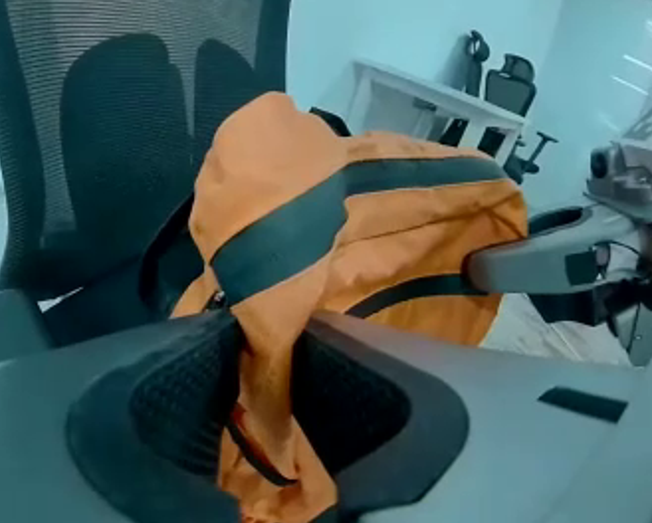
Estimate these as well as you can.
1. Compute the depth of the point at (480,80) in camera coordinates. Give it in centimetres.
~187.2 centimetres
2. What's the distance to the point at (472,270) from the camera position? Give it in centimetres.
~18.3 centimetres
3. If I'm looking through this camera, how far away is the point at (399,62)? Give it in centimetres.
~128.0 centimetres
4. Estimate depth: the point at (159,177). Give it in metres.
~0.321 metres
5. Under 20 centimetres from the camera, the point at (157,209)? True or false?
False
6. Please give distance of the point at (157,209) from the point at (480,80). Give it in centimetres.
~237.9 centimetres
